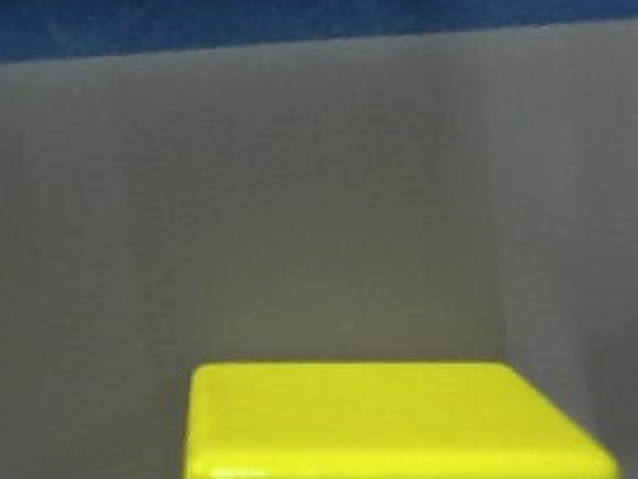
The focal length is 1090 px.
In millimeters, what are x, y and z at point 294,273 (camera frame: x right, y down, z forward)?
(-4, 5, 167)

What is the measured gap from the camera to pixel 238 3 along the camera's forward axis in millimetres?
162

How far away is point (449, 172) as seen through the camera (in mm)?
168

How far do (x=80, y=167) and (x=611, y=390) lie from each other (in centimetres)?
9.0

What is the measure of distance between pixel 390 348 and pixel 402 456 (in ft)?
0.160

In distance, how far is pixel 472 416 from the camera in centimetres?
13.8

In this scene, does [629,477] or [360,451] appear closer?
[360,451]

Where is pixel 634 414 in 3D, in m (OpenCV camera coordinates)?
(0.050, 0.028, 0.175)

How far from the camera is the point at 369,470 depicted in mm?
119

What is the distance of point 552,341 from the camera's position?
0.565 feet

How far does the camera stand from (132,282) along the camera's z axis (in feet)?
0.538

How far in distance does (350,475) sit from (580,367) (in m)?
0.066

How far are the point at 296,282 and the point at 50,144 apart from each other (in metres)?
0.042

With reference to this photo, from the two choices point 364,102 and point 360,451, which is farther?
point 364,102

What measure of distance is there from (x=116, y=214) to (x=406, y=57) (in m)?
0.050

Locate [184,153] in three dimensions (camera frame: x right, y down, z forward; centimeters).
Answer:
(-2.0, -1.3, 16.3)

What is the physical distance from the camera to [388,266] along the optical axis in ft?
0.551

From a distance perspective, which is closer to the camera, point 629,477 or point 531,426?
point 531,426

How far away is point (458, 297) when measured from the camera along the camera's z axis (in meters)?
0.170

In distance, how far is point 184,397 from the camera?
6.56 inches

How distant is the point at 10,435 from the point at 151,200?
0.042m
